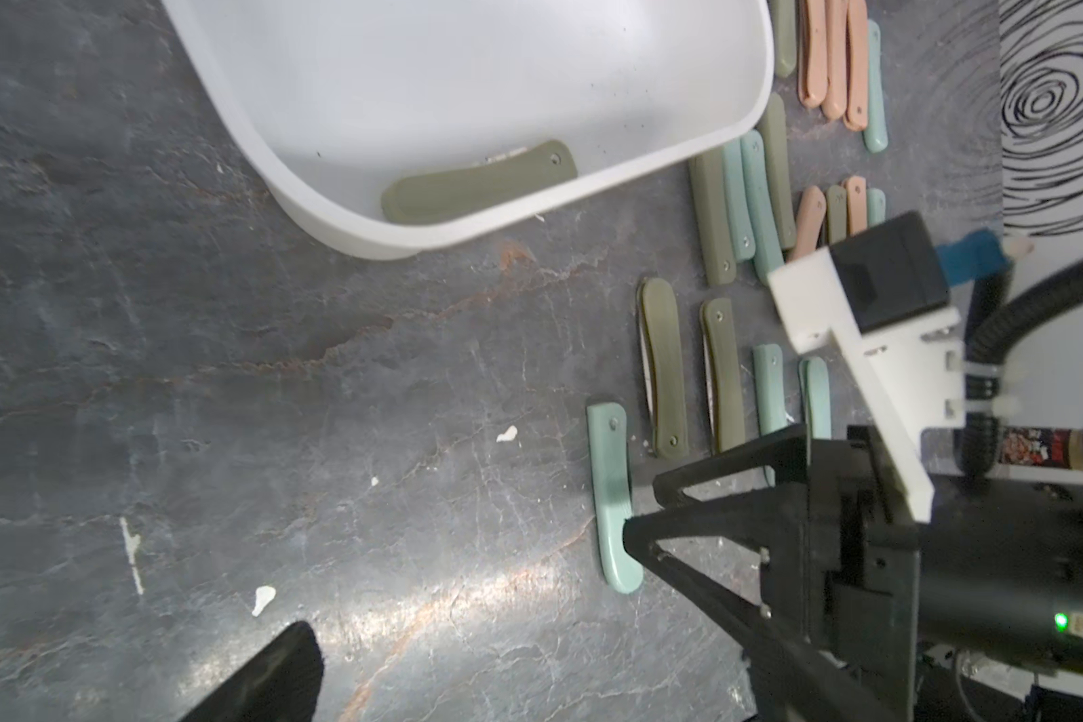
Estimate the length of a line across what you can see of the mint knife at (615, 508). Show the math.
Physical size ≈ 9.8 cm
Opposite edges: (604, 402), (624, 594)
Size in the image = √((624 - 604)² + (594 - 402)²) = 193 px
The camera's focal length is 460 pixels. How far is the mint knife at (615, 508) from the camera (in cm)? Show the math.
Depth = focal length · physical size / size in the image = 460 · 9.8 / 193 = 23.4 cm
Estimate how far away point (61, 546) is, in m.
0.147
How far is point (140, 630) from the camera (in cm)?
15.6
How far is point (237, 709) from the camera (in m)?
0.069
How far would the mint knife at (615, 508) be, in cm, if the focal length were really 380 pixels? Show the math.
Depth = focal length · physical size / size in the image = 380 · 9.8 / 193 = 19.3 cm
